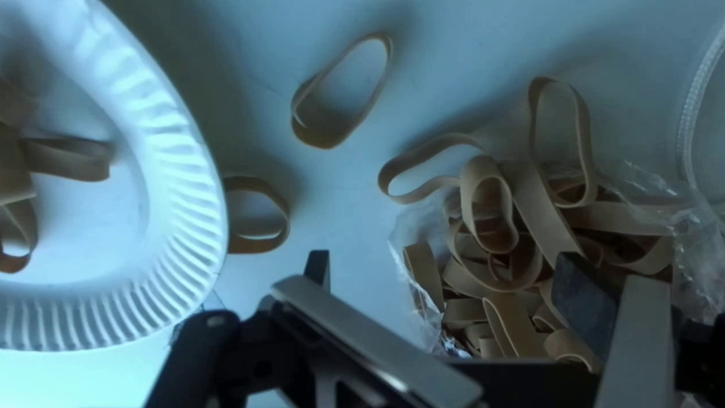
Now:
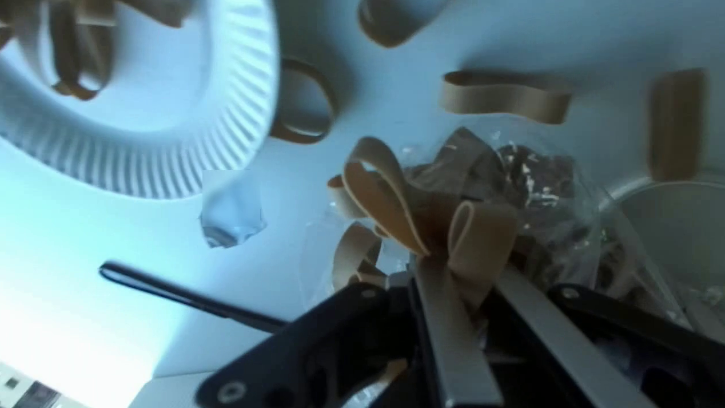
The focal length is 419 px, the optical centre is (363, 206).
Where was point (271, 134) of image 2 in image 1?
[229, 252]
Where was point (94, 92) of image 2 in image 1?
[23, 258]
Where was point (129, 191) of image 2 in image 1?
[85, 345]
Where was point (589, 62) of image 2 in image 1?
[516, 118]
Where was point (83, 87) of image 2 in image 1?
[10, 255]
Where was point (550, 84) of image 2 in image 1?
[487, 144]
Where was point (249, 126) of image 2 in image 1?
[203, 252]
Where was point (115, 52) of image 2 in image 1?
[39, 217]
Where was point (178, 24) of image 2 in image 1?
[104, 176]
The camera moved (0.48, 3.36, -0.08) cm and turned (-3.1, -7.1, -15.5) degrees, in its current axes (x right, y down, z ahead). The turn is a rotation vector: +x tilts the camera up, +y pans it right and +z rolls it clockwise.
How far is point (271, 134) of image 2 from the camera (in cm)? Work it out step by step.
In image 1: (229, 252)
Lens distortion: small
Corrected for the turn = (229, 252) rotated by (3.1, 7.1, 15.5) degrees = (280, 199)
Shift in y = 199 − 134 = 65 px
Pixels from centre = 199 − 206 = -7 px
Depth = (focal length × move down − pixels from centre × move ahead) / shift = (419 × 3.36 − (-7) × (-0.08)) / 65 = (1407.84 − 0.56) / 65 = 1407.28 / 65 = 21.7 cm
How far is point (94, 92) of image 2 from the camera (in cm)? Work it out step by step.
In image 1: (23, 258)
Lens distortion: small
Corrected for the turn = (23, 258) rotated by (3.1, 7.1, 15.5) degrees = (103, 154)
Shift in y = 154 − 92 = 62 px
Pixels from centre = 154 − 206 = -52 px
Depth = (focal length × move down − pixels from centre × move ahead) / shift = (419 × 3.36 − (-52) × (-0.08)) / 62 = (1407.84 − 4.16) / 62 = 1403.68 / 62 = 22.6 cm
